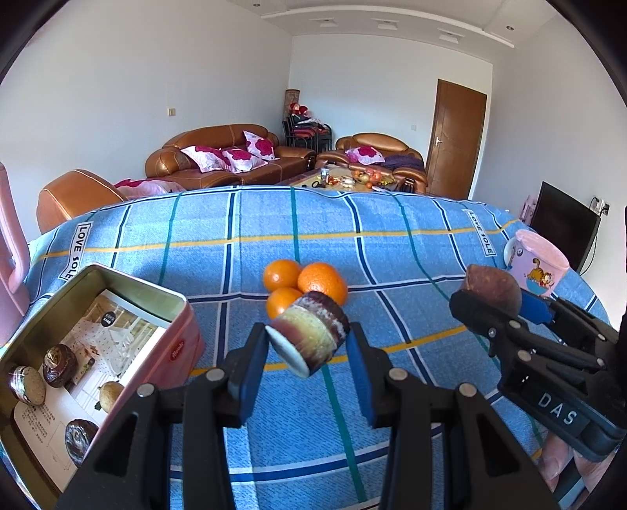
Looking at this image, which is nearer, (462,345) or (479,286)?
(479,286)

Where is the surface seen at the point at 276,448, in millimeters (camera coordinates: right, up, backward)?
(-18, -107, -112)

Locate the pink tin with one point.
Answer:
(176, 314)

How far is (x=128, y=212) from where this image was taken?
256 millimetres

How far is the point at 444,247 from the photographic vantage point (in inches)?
11.95

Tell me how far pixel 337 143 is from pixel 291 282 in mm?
3813

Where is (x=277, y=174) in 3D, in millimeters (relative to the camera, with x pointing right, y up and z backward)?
(-312, 1015, -2436)

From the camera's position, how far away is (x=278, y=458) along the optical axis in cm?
10.7

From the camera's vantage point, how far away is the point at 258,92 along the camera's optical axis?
2.855 metres

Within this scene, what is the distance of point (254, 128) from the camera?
2.796 meters

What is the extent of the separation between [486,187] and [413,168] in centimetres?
140.6

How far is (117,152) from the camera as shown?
4.847 feet

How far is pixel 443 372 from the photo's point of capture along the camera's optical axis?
16.0cm

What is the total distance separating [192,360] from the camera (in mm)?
154

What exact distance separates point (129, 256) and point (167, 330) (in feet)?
0.590

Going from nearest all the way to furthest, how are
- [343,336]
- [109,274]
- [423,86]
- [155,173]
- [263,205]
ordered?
[343,336] → [109,274] → [263,205] → [155,173] → [423,86]

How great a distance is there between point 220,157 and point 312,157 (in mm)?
1646

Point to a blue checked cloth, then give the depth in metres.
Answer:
(392,243), 0.297 metres
